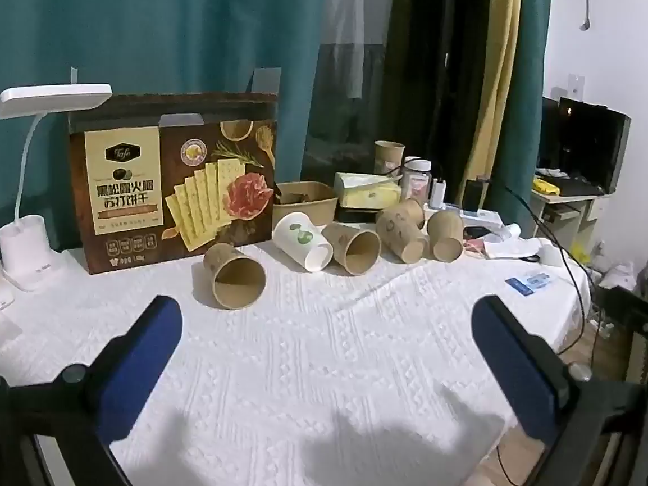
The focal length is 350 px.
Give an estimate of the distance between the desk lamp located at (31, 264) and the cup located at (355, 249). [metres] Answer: I'd say 0.523 m.
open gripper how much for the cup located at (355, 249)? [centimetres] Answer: Around 6.8 cm, I'd say.
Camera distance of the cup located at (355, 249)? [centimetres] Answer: Approximately 55.6 cm.
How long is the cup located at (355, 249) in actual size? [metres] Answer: About 0.095 m.
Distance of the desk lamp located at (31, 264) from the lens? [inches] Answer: The desk lamp located at (31, 264) sits about 14.5 in away.
